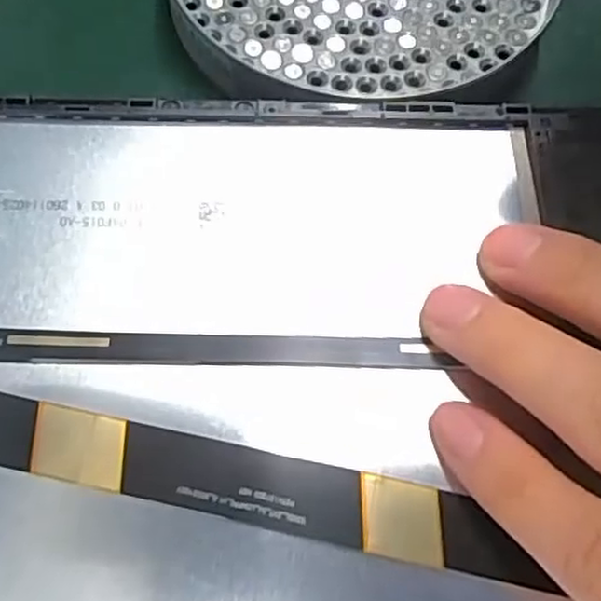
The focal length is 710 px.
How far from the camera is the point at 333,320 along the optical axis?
0.503 ft

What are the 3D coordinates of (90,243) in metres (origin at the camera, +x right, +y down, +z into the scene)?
(-0.046, -0.012, 0.153)

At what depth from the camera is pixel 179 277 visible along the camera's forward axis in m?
0.154

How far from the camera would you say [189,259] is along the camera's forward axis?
0.513ft

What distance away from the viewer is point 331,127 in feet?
0.557

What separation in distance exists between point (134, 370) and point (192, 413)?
0.015 m

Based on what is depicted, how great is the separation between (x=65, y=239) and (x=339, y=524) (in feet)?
0.270

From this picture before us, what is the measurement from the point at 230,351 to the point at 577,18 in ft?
0.511

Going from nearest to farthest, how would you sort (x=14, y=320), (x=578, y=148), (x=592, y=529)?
(x=592, y=529) < (x=14, y=320) < (x=578, y=148)

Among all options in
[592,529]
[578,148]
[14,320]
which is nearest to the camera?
[592,529]

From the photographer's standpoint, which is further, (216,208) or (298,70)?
(298,70)

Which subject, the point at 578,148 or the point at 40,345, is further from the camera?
the point at 578,148

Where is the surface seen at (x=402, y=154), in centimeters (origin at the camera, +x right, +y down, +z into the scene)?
(2.4, -3.5, 17.0)

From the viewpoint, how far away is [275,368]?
14.5 centimetres

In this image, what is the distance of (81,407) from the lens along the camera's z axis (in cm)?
14.0

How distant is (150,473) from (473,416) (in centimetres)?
6.3

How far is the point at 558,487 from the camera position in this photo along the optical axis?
0.128 m

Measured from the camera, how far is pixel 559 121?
17.0 centimetres

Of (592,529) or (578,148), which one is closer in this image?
(592,529)

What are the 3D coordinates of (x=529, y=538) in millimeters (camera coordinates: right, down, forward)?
(39, 41, 128)

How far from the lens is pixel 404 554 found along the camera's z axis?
13.8cm
